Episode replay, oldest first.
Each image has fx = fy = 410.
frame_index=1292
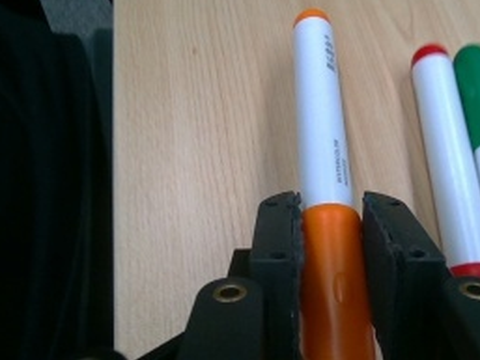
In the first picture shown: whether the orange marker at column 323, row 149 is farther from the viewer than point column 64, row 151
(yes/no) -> no
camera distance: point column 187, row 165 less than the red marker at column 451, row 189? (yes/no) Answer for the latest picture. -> no
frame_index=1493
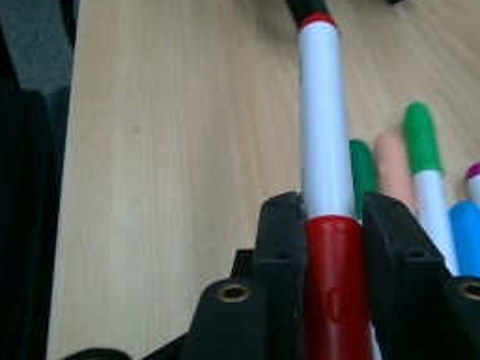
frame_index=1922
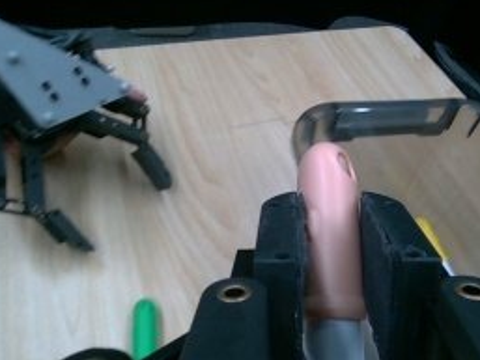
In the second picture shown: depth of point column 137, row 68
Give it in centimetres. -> About 24.0 centimeters.
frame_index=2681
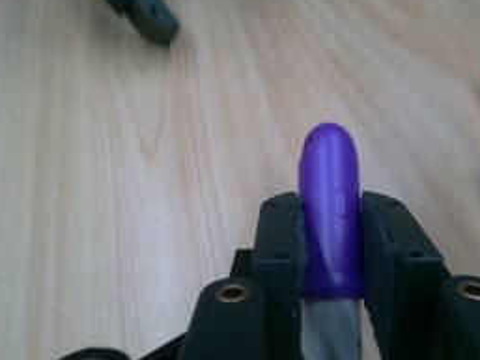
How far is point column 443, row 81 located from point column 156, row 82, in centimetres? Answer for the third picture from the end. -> 17.1 centimeters
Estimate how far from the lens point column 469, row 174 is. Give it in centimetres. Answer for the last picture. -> The depth is 13.4 centimeters.
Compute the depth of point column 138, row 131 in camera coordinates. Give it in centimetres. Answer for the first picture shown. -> The camera is 15.8 centimeters from point column 138, row 131.
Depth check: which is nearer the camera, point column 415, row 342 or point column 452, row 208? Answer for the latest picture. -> Pretty sure it's point column 415, row 342.
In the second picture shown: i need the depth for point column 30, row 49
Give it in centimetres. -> Roughly 118.8 centimeters from the viewpoint.
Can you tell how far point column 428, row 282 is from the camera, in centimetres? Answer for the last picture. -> It's about 6.7 centimeters away.
